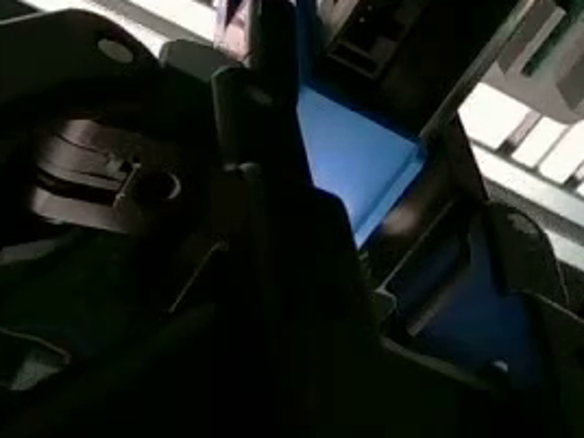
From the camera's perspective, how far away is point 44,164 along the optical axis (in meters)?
0.103

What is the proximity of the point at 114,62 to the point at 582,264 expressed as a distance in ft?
1.271

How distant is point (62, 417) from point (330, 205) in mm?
41

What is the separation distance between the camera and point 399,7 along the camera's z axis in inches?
5.26

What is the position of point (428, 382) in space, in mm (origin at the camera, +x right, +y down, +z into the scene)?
(13, 16, 86)

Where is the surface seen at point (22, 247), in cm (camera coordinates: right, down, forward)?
(-3.3, 0.3, 10.4)

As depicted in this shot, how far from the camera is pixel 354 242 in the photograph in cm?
9.5

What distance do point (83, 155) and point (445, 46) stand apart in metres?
0.060

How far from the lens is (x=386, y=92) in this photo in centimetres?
13.8

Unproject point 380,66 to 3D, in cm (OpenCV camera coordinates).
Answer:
(1.4, -2.5, 13.7)

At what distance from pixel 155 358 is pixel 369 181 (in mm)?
66

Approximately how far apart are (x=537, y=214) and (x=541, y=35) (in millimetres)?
118

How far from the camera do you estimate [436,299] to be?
0.126 metres

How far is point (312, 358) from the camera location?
0.078 m

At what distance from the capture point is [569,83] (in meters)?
0.368

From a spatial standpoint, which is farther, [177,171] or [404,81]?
[404,81]

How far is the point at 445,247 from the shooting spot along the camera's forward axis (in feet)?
0.429

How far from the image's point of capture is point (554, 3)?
1.098 feet
